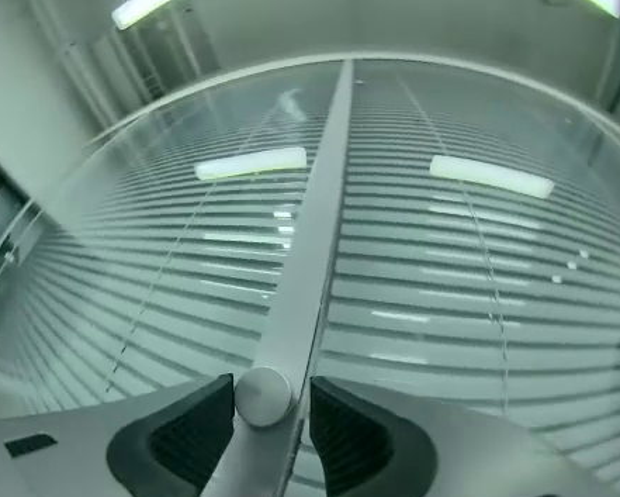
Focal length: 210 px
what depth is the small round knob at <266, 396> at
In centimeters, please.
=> Its depth is about 9.4 cm.
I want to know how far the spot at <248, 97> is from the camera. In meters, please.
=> That's 0.607 m.
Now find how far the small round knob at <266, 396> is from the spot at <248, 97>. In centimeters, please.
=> It's about 78.8 cm.
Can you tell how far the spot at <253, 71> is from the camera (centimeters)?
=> It's roughly 89.0 cm from the lens.
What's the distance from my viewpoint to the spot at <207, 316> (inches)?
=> Its depth is about 6.6 in.
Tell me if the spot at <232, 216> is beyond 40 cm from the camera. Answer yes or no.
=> No
